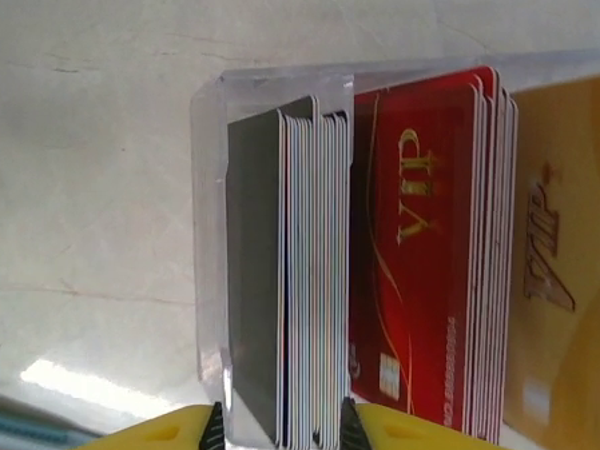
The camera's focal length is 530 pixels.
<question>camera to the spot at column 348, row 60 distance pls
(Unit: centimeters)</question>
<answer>17.8 cm.</answer>
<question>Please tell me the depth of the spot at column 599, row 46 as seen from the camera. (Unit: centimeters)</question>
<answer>17.5 cm.</answer>
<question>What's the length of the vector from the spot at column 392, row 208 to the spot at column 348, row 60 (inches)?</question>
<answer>2.5 in.</answer>
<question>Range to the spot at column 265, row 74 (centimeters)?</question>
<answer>18.0 cm.</answer>
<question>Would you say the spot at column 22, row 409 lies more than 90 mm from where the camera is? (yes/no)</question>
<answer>Yes.</answer>
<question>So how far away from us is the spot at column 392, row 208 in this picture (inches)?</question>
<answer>5.5 in.</answer>
